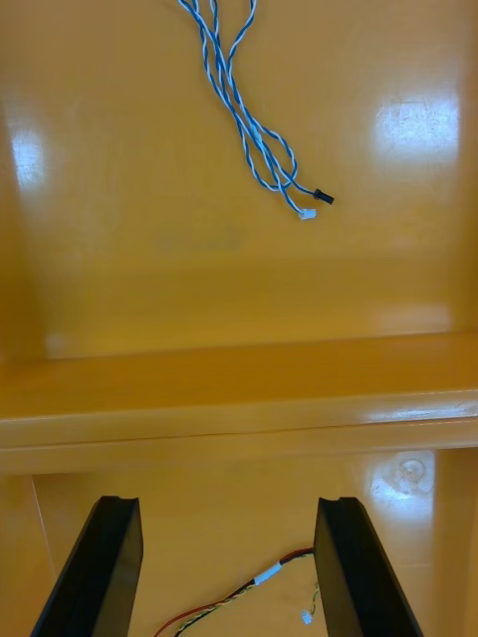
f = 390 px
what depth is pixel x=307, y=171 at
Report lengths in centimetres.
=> 21.2 cm
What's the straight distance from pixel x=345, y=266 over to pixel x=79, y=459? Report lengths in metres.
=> 0.174 m
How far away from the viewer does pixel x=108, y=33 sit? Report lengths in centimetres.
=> 19.5 cm
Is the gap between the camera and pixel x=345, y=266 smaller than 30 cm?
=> yes
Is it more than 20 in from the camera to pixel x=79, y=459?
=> no
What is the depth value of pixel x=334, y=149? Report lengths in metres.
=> 0.209 m
